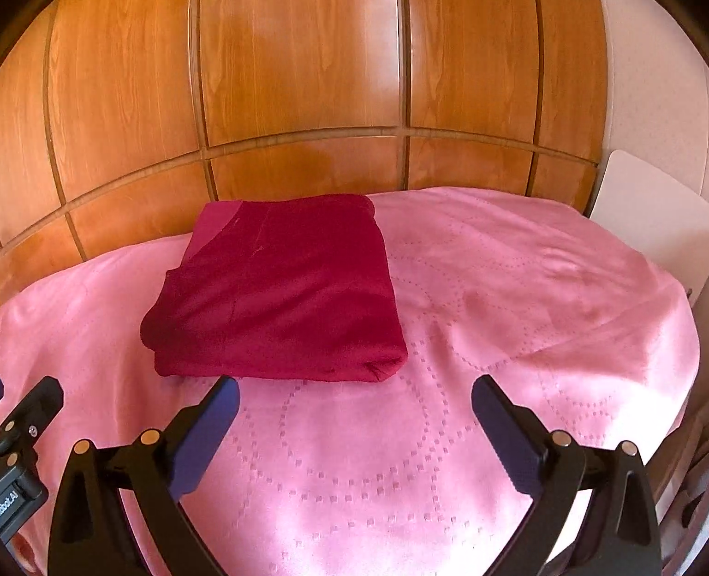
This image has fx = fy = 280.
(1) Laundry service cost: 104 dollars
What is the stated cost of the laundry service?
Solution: 104 dollars
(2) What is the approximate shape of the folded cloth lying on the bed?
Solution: Roughly rectangular
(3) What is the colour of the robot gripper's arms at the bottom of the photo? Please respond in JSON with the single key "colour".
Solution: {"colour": "black"}
(4) Who's farther from the camera here, point (218,363) or the pink bedspread at (493,314)?
Solution: The pink bedspread at (493,314)
(5) From the camera, how far is point (309,400)?
Solution: Roughly 19.8 cm
(6) Kindly provide the distance between point (197,461) and the pink bedspread at (493,314).
Solution: Roughly 28.0 cm
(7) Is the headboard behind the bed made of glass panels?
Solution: No, the panels appear to be wooden.
